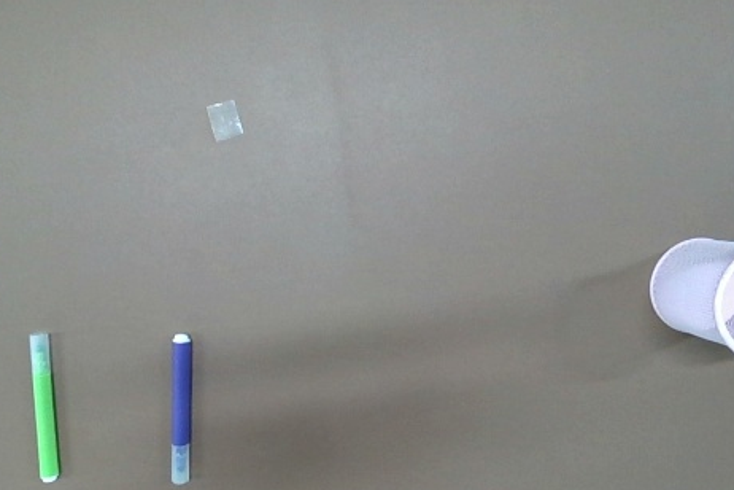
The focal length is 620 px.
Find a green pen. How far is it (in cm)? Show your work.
Pixel: (40, 341)
Endpoints: (39, 333), (50, 480)
Size in the image = sqrt((50 - 39)**2 + (480 - 333)**2) = 147 px
True size ~ 13.2 cm
Depth = focal length * true size / size in the image = 620 * 13.2 / 147 = 55.7 cm
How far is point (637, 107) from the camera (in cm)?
50.2
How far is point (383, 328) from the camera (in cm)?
52.7
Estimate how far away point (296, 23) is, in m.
0.499
